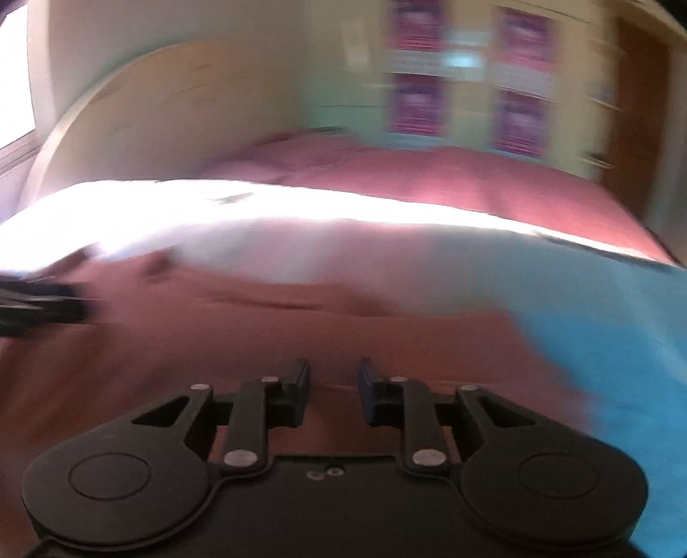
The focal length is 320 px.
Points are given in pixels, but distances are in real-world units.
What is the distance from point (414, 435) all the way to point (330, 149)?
1799mm

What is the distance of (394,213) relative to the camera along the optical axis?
0.324 m

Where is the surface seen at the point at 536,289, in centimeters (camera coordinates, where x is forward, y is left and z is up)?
(23.3, -16.3, 0.7)

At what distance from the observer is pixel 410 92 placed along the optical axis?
190.5 centimetres

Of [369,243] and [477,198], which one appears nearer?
[369,243]

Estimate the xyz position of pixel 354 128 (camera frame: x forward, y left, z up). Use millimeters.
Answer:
(2188, -101, 1284)

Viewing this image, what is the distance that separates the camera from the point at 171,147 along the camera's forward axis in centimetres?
100.7

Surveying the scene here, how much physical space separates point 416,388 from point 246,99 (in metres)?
1.727

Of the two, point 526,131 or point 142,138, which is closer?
point 142,138

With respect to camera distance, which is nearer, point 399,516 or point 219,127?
point 399,516

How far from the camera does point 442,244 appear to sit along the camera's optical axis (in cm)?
28.1

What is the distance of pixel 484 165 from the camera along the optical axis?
1.314 metres

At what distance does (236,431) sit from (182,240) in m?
0.287

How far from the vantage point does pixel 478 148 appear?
2007 millimetres

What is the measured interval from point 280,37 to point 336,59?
53.1 cm

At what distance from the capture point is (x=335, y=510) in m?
0.046

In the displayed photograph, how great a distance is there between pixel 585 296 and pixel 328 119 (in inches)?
95.15

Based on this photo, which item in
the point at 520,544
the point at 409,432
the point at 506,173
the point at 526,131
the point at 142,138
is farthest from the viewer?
the point at 526,131

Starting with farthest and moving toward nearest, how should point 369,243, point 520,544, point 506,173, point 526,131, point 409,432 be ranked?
point 526,131, point 506,173, point 369,243, point 409,432, point 520,544

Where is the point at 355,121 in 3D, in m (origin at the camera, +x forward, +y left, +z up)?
(2.146, -0.110, 1.331)

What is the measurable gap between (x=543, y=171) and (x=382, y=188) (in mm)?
991

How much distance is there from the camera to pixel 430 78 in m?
1.795

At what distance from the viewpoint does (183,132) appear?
104.5cm
